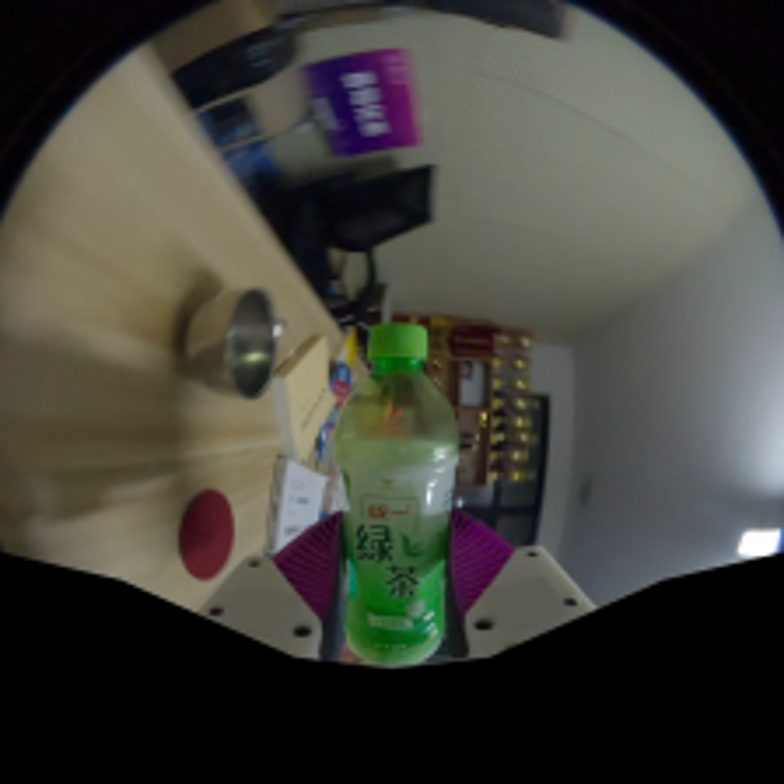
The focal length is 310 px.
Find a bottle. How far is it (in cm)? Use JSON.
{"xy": [397, 491], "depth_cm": 10.7}
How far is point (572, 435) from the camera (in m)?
3.51
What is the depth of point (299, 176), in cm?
130.1
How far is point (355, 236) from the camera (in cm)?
131.1
